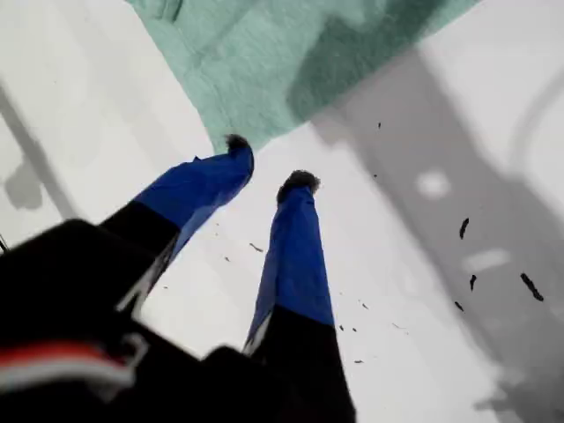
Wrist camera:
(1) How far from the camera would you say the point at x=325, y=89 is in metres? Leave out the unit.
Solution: 0.227
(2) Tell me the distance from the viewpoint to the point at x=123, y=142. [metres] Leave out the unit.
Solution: 0.332
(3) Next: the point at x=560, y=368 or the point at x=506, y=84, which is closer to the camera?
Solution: point at x=506, y=84
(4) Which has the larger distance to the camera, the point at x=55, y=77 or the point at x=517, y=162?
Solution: point at x=55, y=77
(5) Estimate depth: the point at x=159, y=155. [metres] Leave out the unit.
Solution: 0.318
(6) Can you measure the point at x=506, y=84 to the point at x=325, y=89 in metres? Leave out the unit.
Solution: 0.084
